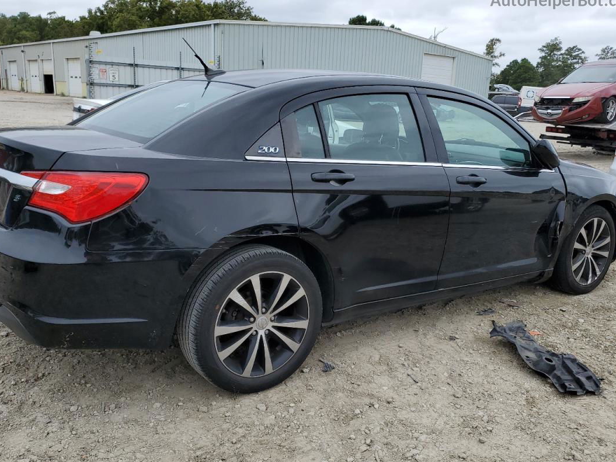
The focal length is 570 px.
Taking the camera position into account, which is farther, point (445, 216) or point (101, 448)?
point (445, 216)

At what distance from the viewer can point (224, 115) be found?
2775 millimetres

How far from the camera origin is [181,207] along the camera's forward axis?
2506 millimetres

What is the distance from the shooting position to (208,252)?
8.48 ft

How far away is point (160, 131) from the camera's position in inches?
111

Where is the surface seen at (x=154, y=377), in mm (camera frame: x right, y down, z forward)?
(-821, 780, 3046)

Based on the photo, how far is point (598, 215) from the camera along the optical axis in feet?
14.7

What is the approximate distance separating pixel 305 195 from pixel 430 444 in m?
1.31

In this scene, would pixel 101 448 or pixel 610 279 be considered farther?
pixel 610 279

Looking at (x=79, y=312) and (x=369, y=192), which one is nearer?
(x=79, y=312)

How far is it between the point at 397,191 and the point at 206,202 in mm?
1131

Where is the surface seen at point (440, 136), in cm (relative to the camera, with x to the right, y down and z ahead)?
(81, -58, 350)

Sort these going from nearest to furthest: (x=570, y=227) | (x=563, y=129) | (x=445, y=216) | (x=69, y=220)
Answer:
1. (x=69, y=220)
2. (x=445, y=216)
3. (x=570, y=227)
4. (x=563, y=129)

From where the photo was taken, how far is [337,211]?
116 inches

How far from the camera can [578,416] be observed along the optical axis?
2.86 m

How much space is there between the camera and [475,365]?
132 inches

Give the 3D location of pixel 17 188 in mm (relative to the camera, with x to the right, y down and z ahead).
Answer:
(-1245, -180, 2446)

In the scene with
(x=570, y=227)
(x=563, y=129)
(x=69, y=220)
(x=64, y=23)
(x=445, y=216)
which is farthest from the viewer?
(x=64, y=23)

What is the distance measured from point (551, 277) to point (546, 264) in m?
0.34

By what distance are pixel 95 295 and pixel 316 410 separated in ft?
3.93

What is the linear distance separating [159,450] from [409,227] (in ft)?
5.72

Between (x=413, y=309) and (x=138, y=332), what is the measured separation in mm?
2184

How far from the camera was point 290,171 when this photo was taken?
282 centimetres
